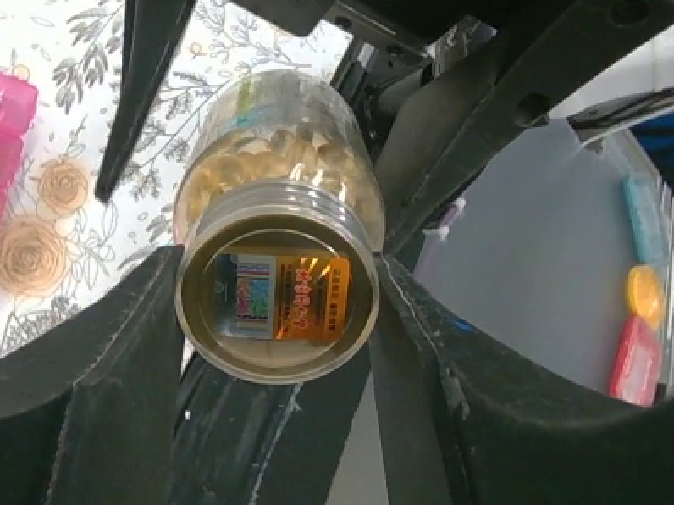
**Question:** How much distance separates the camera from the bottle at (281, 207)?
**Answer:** Looks like 12.2 cm.

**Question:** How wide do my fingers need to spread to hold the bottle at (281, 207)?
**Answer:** It measures about 4.6 cm.

